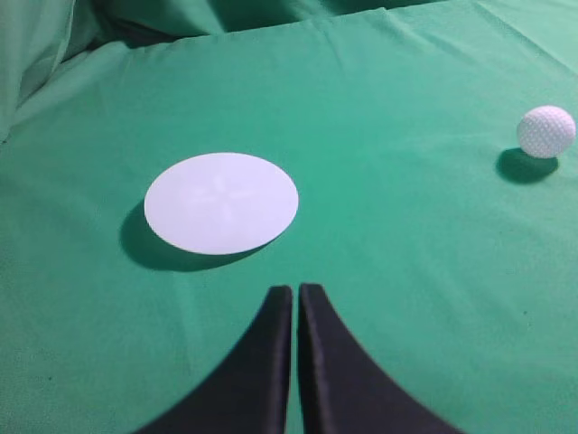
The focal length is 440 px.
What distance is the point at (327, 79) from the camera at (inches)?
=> about 20.1 in
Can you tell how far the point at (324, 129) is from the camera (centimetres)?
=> about 42.5 cm
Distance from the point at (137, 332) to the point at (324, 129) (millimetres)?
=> about 249 mm
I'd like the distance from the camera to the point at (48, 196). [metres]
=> about 0.380 m
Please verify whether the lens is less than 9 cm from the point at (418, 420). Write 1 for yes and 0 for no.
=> 1
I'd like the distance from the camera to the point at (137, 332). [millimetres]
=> about 267 mm
